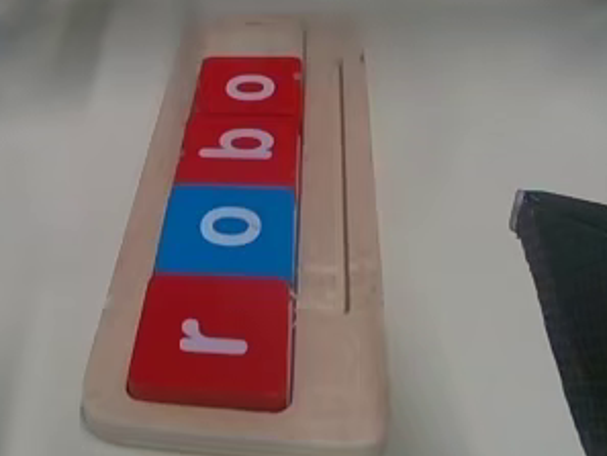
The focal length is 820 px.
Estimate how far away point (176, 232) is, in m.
0.203
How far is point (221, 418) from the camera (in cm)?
16.7
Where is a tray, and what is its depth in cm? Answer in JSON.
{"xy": [334, 414], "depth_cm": 16.6}
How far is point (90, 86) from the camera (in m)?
0.284
